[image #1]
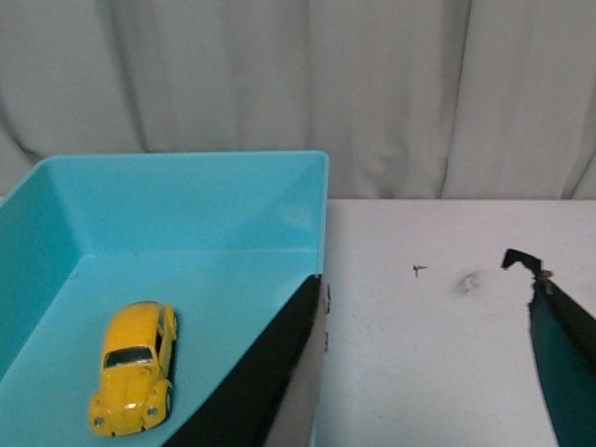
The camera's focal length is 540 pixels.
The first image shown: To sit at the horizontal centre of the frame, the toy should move right.
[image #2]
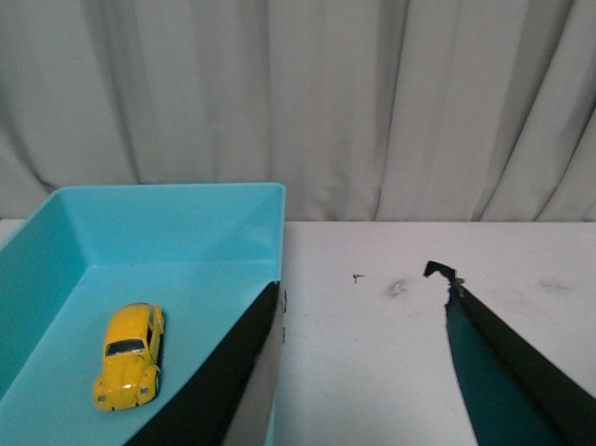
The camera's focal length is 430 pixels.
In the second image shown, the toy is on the left.
